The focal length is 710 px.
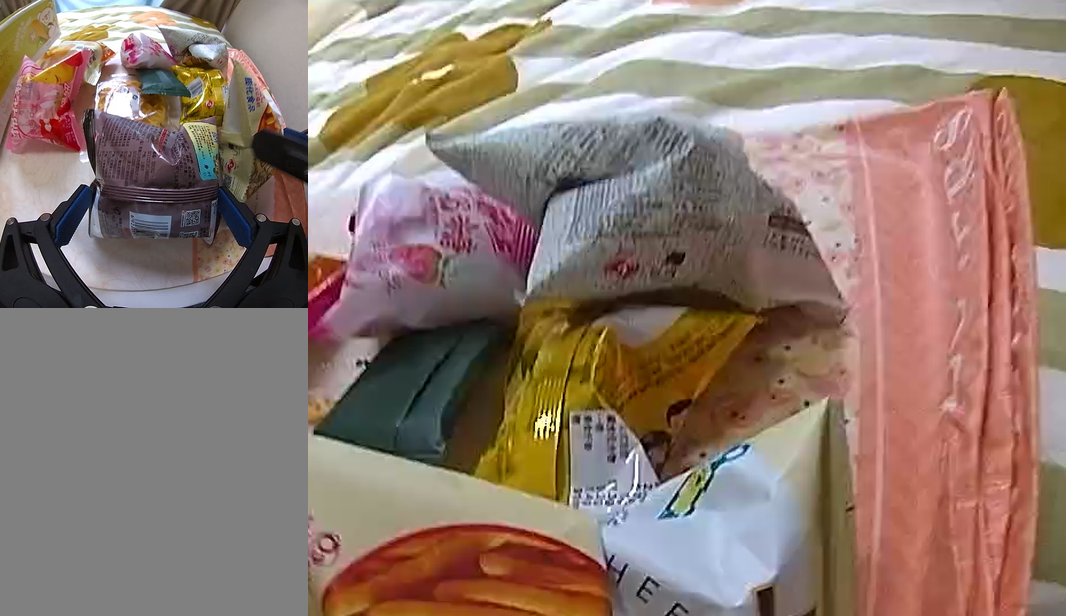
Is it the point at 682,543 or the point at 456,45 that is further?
the point at 456,45

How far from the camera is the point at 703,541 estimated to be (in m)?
0.107

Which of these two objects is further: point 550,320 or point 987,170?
point 987,170

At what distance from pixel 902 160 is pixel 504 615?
0.249m

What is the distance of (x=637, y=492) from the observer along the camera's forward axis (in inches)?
6.16

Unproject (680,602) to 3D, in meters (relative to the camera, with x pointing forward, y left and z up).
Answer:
(0.100, 0.000, -0.044)

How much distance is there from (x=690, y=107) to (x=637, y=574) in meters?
0.558

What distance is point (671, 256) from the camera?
0.192 m

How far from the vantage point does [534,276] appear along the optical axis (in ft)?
0.572

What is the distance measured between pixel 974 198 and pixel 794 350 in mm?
85

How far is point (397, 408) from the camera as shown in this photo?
0.189 meters

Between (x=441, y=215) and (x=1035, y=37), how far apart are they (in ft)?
2.174

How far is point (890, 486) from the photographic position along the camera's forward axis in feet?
0.634

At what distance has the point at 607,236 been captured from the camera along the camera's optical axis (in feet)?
0.581

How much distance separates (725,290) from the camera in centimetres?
21.0

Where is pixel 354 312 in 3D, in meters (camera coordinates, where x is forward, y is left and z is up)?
(0.214, 0.108, 0.002)

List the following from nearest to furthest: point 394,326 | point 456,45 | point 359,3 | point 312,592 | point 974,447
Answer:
point 312,592
point 974,447
point 394,326
point 456,45
point 359,3

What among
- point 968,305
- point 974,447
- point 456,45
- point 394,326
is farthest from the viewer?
point 456,45

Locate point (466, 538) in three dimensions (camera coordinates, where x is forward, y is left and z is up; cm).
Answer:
(9.8, 3.3, -3.4)

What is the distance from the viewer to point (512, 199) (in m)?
0.219

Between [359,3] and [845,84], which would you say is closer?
[845,84]

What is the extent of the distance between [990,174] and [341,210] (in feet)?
0.972

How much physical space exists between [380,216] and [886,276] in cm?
17.8
